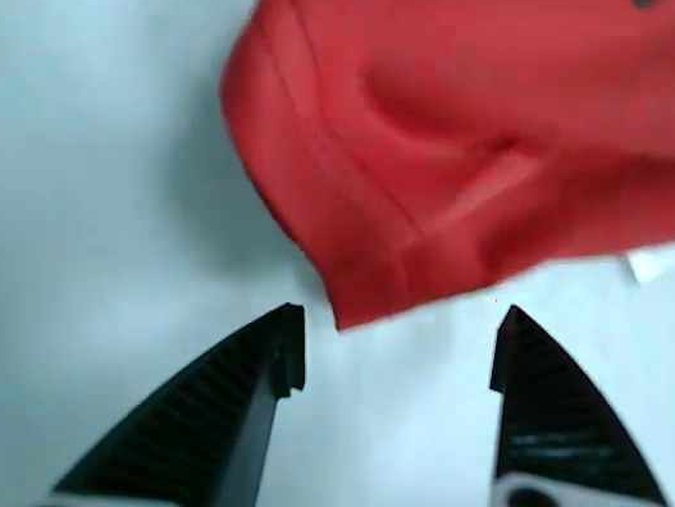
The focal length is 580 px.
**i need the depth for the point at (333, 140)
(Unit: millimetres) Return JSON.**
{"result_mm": 122}

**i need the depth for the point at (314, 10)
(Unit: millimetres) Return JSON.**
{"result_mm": 108}

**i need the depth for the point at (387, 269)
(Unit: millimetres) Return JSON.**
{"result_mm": 138}

